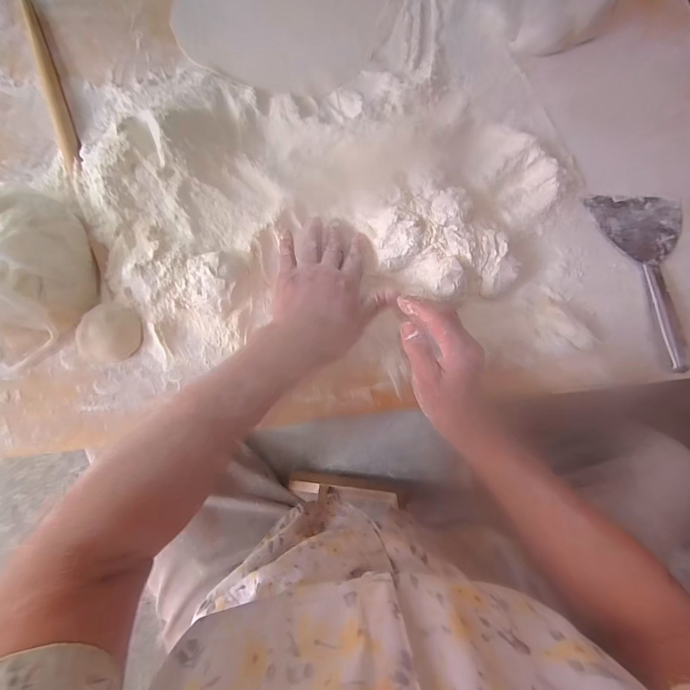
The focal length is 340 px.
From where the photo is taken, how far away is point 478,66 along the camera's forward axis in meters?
0.455

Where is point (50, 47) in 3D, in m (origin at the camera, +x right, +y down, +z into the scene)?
(-0.382, -0.385, 0.438)

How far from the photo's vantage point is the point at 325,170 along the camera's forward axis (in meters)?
0.405

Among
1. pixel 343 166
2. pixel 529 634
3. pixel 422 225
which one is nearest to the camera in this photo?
pixel 529 634

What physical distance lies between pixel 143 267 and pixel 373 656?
0.366m

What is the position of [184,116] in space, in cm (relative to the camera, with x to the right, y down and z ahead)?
(-17.5, -25.0, 37.0)

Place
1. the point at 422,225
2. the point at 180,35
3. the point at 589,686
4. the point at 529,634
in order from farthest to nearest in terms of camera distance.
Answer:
the point at 180,35 > the point at 422,225 > the point at 529,634 > the point at 589,686

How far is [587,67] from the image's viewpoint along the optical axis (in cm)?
43.9

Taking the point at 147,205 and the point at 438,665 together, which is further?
the point at 147,205

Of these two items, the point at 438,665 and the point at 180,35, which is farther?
the point at 180,35

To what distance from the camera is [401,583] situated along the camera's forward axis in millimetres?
233

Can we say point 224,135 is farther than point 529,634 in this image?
Yes

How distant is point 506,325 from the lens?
0.355 meters

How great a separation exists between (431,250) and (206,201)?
26.1 centimetres

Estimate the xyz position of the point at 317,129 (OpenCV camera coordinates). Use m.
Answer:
(-0.033, -0.262, 0.411)

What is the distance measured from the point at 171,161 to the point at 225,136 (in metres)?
0.073

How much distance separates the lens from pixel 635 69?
41.6cm

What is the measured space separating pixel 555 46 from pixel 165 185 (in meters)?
0.526

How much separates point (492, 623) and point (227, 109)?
555 mm

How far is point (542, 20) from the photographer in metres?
0.445

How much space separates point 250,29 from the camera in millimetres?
458

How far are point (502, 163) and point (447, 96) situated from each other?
0.413 feet

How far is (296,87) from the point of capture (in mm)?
436
